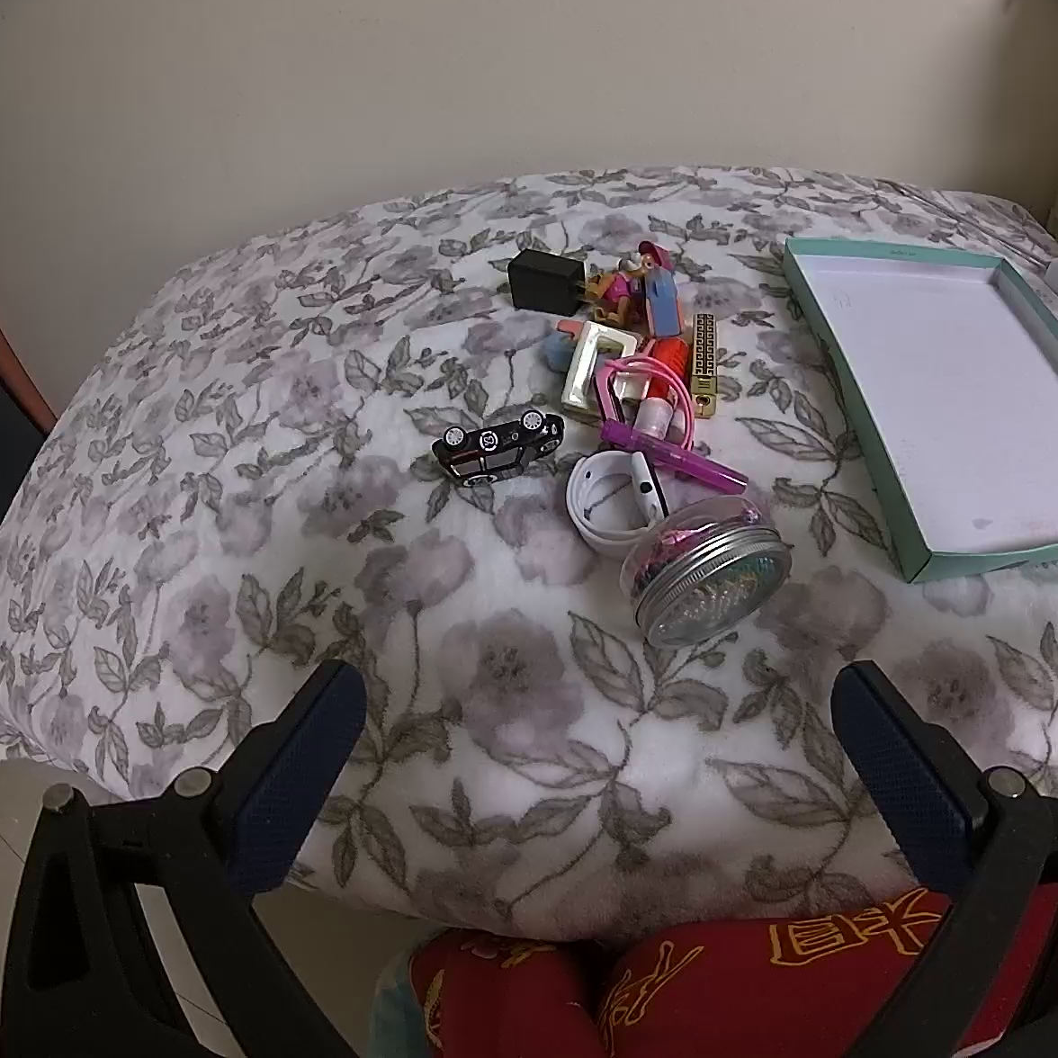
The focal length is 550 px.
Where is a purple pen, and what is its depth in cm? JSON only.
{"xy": [620, 434], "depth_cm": 27.7}
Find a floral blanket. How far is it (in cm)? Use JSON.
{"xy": [235, 507], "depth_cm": 32.2}
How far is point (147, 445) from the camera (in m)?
0.380
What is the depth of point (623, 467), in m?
0.296
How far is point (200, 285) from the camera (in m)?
0.570
